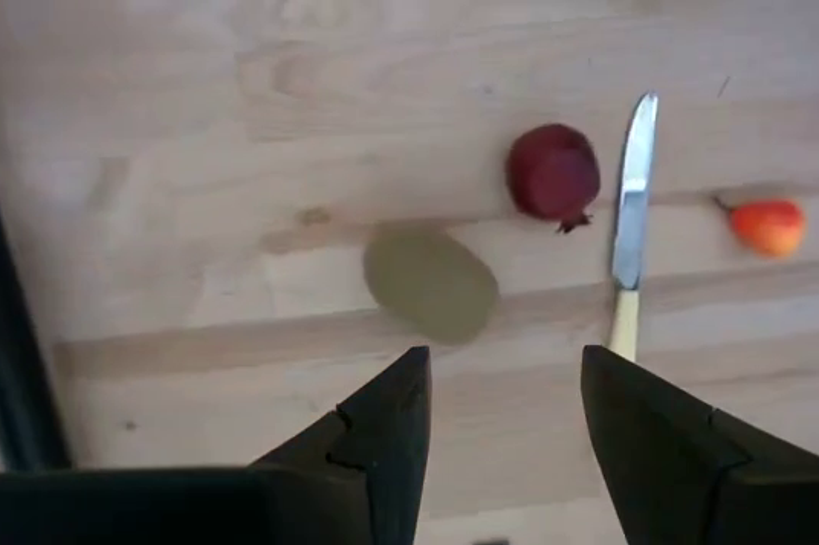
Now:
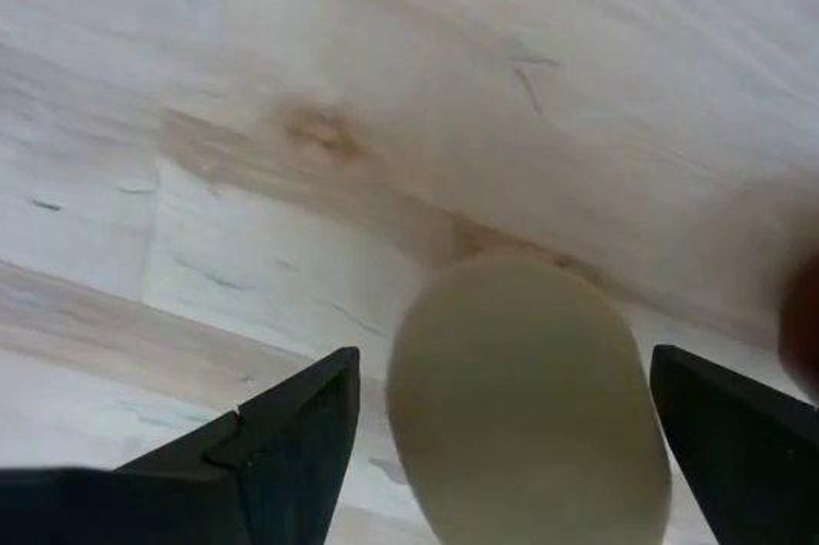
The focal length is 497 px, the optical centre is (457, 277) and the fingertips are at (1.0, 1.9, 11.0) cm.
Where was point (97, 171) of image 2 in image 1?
[242, 270]
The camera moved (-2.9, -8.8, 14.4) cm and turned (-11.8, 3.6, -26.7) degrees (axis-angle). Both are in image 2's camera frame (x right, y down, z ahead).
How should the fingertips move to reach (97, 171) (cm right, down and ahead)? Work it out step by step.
Match in image 1: (242, 270)
Lens distortion: small
Without the rotation = (242, 270) rotated by (11.8, -3.6, 26.7) degrees = (247, 56)
Shift in x = 247 - 97 = 150 px
Pixels from centre = 247 - 457 = -210 px
Depth = (focal length * move right - pixels from centre * move ahead) / shift = (497 * (-2.9) - (-210) * 14.4) / 150 = (-1441.3 - (-3024)) / 150 = 1582.7 / 150 = 10.6 cm
Right of the camera = (x - centre x) * depth / focal length = (97 - 457) * 10.6 / 497 = -7.7 cm
Down from the camera = (y - centre y) * depth / focal length = (171 - 277) * 10.6 / 497 = -2.3 cm
From the fingertips = (right, down, depth) - fingertips = (-7.7, -2.3, 10.6) - (1.0, 1.9, 11.0) = (-8.7, -4.2, -0.4) cm
Between the fingers? no
